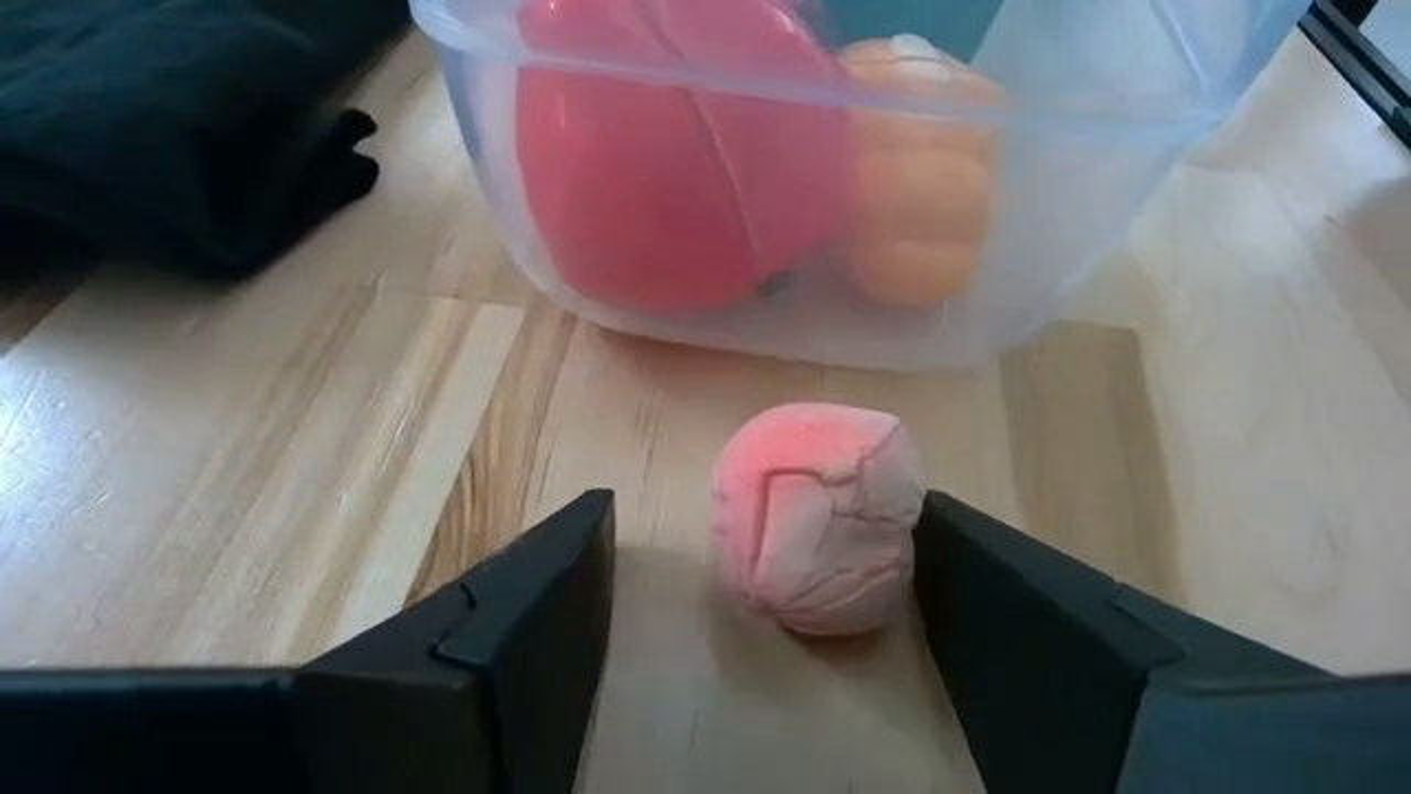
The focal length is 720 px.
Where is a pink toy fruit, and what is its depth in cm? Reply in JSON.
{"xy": [821, 492], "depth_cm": 8.8}
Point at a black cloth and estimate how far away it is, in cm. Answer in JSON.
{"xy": [179, 162], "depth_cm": 12.7}
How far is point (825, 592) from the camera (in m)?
0.090
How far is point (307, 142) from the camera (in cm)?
15.0
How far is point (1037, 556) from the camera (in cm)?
8.2
